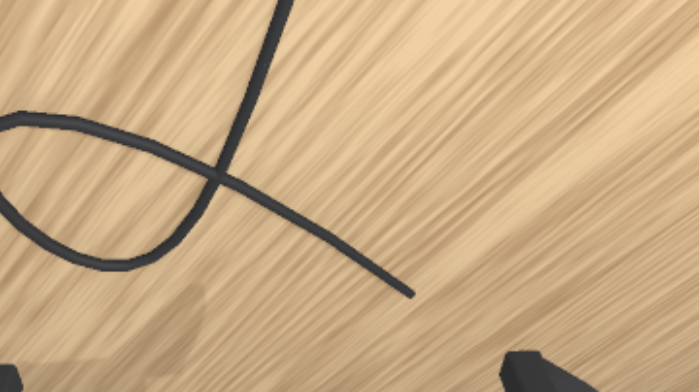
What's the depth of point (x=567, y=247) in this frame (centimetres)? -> Roughly 36.2 cm
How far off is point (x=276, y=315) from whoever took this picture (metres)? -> Roughly 0.320 m
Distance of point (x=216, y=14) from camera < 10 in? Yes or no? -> Yes
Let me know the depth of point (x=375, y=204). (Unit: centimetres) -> Roughly 28.6 cm
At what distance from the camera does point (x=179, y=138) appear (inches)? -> Roughly 8.9 in
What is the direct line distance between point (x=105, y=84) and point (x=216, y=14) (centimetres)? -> Roughly 4.1 cm
